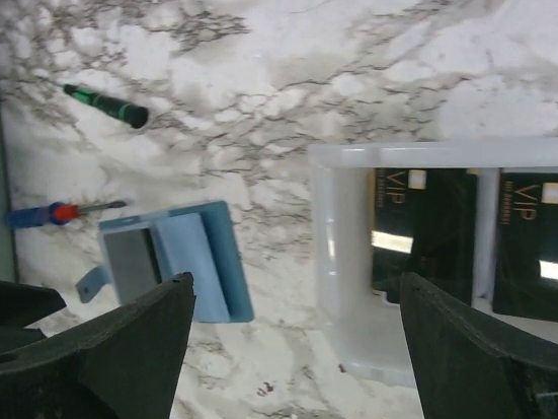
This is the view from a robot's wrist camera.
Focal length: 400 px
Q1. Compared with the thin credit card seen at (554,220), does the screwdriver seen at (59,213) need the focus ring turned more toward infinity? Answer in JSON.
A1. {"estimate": "yes"}

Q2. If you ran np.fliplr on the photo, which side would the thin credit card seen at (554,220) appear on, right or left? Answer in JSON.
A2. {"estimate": "left"}

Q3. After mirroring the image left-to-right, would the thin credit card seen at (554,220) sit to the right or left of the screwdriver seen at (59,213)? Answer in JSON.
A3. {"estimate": "left"}

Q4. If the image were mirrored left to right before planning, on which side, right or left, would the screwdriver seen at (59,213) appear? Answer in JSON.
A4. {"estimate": "right"}

